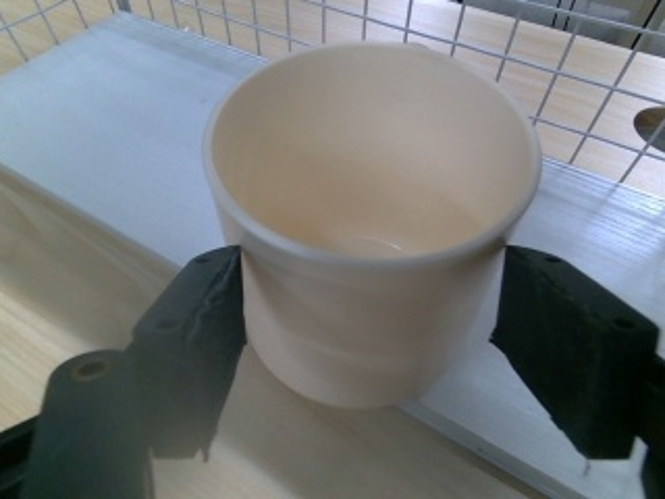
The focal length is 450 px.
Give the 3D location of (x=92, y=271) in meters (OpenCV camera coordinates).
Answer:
(-0.114, 0.010, 0.215)

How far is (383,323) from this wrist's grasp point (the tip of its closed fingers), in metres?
0.022

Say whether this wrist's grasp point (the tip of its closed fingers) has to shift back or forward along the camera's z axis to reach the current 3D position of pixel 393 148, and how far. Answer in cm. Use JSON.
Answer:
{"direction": "forward", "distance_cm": 5.6}

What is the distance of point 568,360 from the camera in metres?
0.078

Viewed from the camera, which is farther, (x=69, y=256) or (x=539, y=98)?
(x=539, y=98)

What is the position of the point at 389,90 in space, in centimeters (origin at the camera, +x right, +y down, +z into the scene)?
(2.0, -5.5, 15.5)

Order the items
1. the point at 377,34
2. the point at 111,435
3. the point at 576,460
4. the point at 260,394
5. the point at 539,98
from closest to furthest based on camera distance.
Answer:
the point at 111,435 < the point at 576,460 < the point at 260,394 < the point at 539,98 < the point at 377,34

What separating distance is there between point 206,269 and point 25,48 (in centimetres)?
35.3

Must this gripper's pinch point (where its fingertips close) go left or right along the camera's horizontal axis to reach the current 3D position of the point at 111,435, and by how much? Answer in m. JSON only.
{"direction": "left", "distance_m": 0.035}

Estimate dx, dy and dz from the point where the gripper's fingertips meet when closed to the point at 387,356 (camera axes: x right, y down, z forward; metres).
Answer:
(0.007, 0.024, 0.016)

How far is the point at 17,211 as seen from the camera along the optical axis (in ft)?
0.783

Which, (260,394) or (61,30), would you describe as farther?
(61,30)

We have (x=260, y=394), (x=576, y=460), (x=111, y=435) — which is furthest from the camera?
(x=260, y=394)

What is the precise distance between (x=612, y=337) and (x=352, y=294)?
0.140 ft

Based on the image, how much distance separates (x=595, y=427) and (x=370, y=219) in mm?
125

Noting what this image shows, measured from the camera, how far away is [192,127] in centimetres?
25.6

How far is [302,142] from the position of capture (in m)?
0.165

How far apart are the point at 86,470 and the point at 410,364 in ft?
0.310

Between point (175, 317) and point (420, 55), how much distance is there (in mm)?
110

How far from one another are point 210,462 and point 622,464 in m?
0.141

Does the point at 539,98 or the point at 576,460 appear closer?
the point at 576,460

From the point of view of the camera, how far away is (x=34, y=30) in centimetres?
34.9

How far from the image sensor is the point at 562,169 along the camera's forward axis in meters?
0.233

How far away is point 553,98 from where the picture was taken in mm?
288

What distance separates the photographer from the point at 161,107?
269mm

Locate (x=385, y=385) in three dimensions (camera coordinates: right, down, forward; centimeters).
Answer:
(1.7, 4.3, 14.2)

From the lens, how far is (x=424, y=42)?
0.325m
